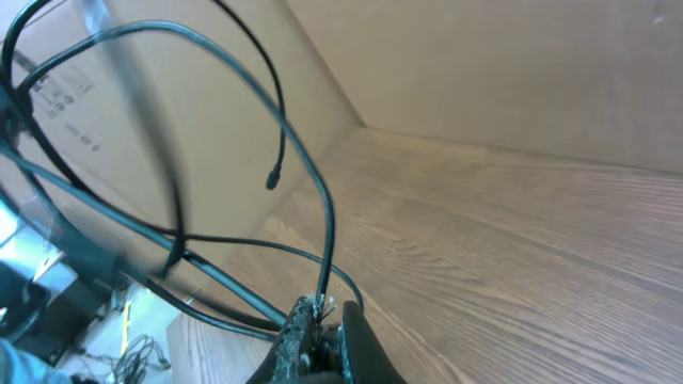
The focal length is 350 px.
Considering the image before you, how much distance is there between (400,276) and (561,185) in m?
0.30

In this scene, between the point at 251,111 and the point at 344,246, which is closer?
the point at 344,246

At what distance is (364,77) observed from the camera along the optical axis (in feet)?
2.78

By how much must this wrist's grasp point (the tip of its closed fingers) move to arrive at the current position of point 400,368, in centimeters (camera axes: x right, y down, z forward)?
(8.9, 21.9, 39.6)

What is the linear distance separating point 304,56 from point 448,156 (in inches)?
20.02

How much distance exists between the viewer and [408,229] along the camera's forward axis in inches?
26.21

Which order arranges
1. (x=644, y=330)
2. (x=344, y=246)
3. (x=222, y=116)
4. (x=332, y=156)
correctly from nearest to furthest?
1. (x=644, y=330)
2. (x=344, y=246)
3. (x=222, y=116)
4. (x=332, y=156)

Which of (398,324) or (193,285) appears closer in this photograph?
(398,324)

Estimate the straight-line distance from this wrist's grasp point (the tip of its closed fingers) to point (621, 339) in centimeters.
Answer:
43.2

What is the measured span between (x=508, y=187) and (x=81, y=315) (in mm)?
4222

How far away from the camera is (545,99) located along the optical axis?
20.25 inches

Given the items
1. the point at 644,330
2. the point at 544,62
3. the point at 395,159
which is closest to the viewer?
the point at 644,330

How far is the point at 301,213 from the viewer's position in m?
0.93

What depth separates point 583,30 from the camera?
1.326ft

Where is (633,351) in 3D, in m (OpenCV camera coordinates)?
(0.308, 0.168, 0.359)

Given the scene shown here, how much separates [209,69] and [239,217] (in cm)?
40.5

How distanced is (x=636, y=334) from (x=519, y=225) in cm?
19.9

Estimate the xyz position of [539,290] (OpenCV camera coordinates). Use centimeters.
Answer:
(26.5, 13.2, 45.3)

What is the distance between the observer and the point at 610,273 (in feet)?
1.37

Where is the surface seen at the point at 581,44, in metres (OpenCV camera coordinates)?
(0.295, -0.178, 0.418)

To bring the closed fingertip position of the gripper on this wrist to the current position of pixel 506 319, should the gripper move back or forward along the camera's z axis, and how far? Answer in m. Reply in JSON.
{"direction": "forward", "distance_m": 0.358}

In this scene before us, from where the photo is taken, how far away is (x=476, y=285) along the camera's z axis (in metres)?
0.51

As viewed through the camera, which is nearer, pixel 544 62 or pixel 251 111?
pixel 544 62

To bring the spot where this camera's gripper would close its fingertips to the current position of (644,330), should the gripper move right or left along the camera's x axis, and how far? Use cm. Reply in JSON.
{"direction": "right", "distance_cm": 32.6}

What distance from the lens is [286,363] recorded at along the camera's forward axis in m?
0.06

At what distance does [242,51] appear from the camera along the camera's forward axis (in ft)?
2.93

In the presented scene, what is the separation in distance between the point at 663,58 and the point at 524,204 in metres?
0.25
